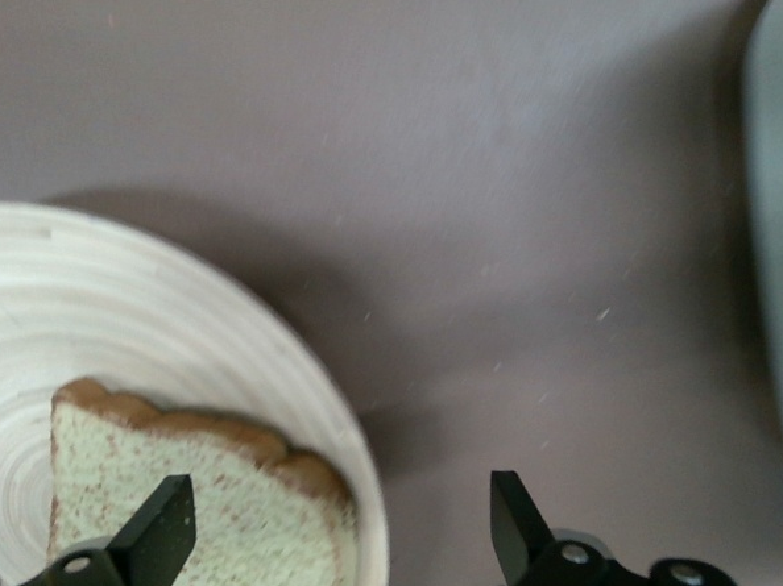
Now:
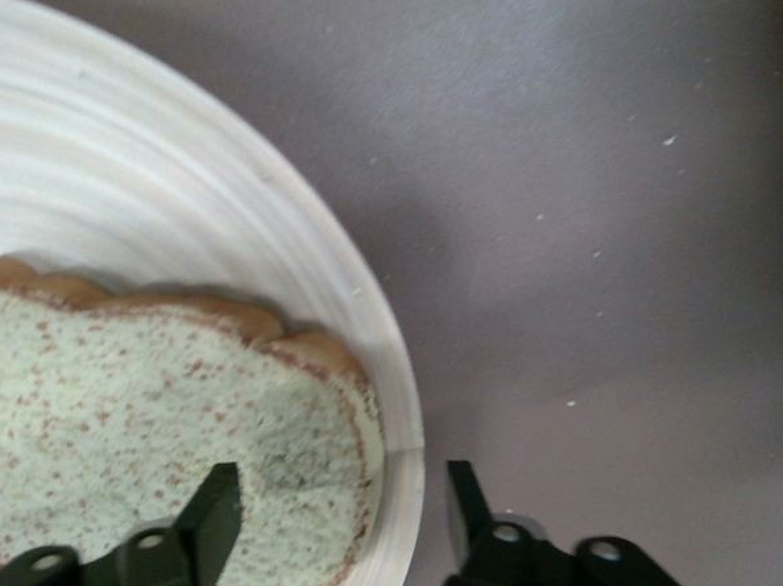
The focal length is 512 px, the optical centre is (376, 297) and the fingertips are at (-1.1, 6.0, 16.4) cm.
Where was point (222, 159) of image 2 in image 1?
[251, 332]
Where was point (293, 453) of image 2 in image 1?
[286, 551]
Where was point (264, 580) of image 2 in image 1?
out of view
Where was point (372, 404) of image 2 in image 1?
[349, 517]
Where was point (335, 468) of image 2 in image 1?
[317, 565]
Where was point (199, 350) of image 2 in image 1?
[223, 468]
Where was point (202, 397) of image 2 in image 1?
[222, 501]
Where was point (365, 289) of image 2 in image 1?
[348, 430]
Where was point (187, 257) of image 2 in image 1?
[220, 391]
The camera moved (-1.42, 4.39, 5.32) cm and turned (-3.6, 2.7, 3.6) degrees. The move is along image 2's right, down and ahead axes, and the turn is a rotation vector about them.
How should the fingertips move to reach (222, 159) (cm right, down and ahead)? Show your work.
Same point in image 1: (251, 332)
Lens distortion: small
Corrected for the turn = (251, 332) rotated by (3.6, -2.7, -3.6) degrees = (227, 309)
Parallax in y = 309 - 159 = 150 px
Pixels from centre = 309 - 297 = 12 px
Depth = (focal length * move down - pixels from centre * move ahead) / parallax = (512 * 4.39 - 12 * 5.32) / 150 = (2247.68 - 63.84) / 150 = 2183.84 / 150 = 14.6 cm
Right of the camera = (x - centre x) * depth / focal length = (222 - 376) * 14.6 / 512 = -4.4 cm
Down from the camera = (y - centre y) * depth / focal length = (159 - 297) * 14.6 / 512 = -3.9 cm
Offset = (right, down, depth) - fingertips = (-4.4, -3.9, 14.6) - (-1.1, 6.0, 16.4) = (-3.3, -9.9, -1.8) cm
Is that point where the fingertips would close? no
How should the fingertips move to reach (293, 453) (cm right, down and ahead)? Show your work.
Same point in image 1: (286, 551)
Lens distortion: small
Corrected for the turn = (286, 551) rotated by (3.6, -2.7, -3.6) degrees = (279, 520)
Parallax in y = 520 - 453 = 67 px
Pixels from centre = 520 - 297 = 223 px
Depth = (focal length * move down - pixels from centre * move ahead) / parallax = (512 * 4.39 - 223 * 5.32) / 67 = (2247.68 - 1186.36) / 67 = 1061.32 / 67 = 15.8 cm
Right of the camera = (x - centre x) * depth / focal length = (293 - 376) * 15.8 / 512 = -2.6 cm
Down from the camera = (y - centre y) * depth / focal length = (453 - 297) * 15.8 / 512 = 4.8 cm
Offset = (right, down, depth) - fingertips = (-2.6, 4.8, 15.8) - (-1.1, 6.0, 16.4) = (-1.5, -1.2, -0.6) cm
Is that point where the fingertips would close? maybe
